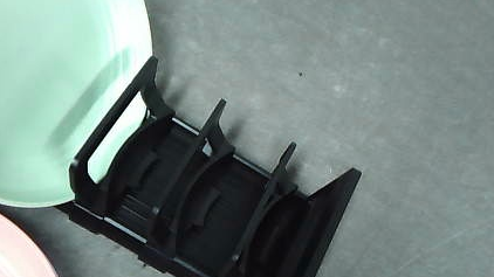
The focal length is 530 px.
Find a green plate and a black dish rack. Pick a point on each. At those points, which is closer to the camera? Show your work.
Green plate: pixel (7, 41), depth ~ 33.8 cm
Black dish rack: pixel (220, 222), depth ~ 41.6 cm
Depths: 33.8 < 41.6
Answer: green plate
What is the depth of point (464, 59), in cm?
56.9
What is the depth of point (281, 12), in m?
0.52
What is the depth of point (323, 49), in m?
0.52
